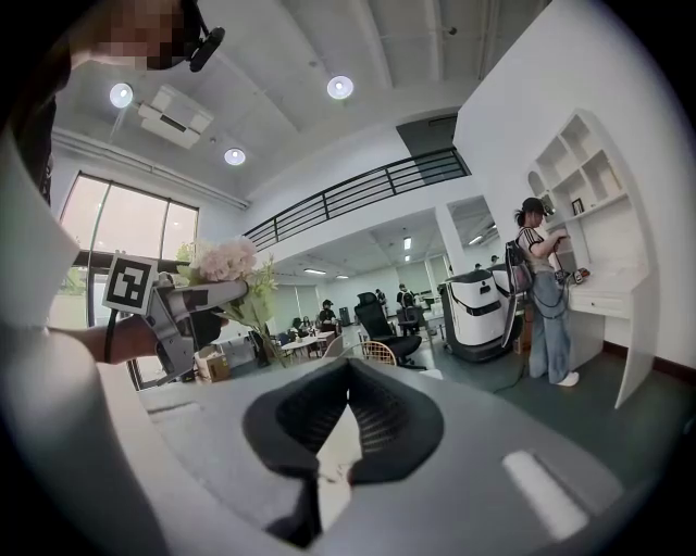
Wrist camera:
the flowers at x=226, y=262 camera range (meters) = 0.2
line length point x=371, y=234 to the flowers at x=226, y=262 (meters) = 4.0
distance camera to point x=218, y=176 (meters) = 4.1
range point x=218, y=176 to point x=252, y=163 (meters) = 1.3
far object point x=458, y=206 vs point x=252, y=163 = point x=252, y=163
estimated depth of point x=282, y=313 (meters) = 5.9
shallower of point x=371, y=234 and point x=433, y=316 = point x=433, y=316
